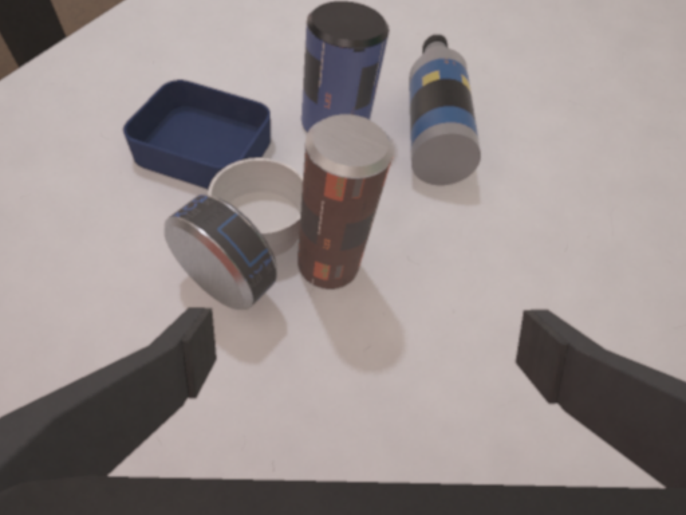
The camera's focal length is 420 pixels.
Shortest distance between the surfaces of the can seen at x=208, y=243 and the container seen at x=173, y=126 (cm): 6.1cm
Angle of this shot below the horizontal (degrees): 55°
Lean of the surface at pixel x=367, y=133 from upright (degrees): 90°
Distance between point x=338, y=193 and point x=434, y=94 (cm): 22.4cm
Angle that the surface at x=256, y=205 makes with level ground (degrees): 0°
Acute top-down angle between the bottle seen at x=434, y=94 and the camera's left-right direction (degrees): 86°
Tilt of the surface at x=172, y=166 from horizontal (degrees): 90°
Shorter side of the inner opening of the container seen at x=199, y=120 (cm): 9.5cm
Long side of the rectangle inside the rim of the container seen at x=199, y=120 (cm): 11.2cm
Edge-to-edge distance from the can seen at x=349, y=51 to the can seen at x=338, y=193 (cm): 12.2cm
